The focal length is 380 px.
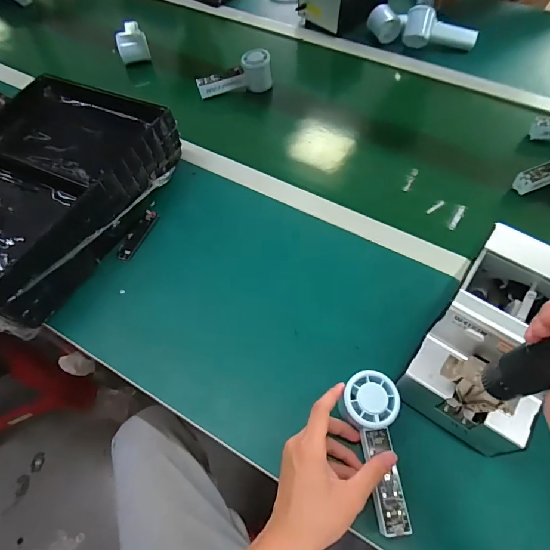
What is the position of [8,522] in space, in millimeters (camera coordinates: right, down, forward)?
(-711, 660, 1018)

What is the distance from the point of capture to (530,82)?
767 mm

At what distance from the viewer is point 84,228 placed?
0.517m

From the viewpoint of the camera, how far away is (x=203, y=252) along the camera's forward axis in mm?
589

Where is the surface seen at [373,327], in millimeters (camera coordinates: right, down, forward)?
(131, 69, 506)

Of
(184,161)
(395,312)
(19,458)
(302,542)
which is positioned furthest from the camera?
(19,458)

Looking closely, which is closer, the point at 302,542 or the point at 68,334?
the point at 302,542

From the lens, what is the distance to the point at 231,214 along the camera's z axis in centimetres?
62.7

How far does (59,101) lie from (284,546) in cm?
74.5

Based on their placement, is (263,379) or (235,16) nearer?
(263,379)

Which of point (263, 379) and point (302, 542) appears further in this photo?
point (263, 379)

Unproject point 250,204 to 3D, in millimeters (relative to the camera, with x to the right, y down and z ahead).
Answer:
(-40, -118, 637)

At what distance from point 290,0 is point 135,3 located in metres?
0.818

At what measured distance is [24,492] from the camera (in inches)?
41.19

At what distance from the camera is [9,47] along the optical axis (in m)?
1.149

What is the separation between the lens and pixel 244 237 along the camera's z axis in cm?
60.9

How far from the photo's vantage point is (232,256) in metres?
0.593

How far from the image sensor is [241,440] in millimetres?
444

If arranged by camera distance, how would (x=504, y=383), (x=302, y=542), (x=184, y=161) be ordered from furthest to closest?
(x=184, y=161), (x=302, y=542), (x=504, y=383)

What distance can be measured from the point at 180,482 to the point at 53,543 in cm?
69.2

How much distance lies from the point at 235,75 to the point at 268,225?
344 mm

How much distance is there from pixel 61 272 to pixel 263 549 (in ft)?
1.337

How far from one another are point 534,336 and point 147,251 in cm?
49.4
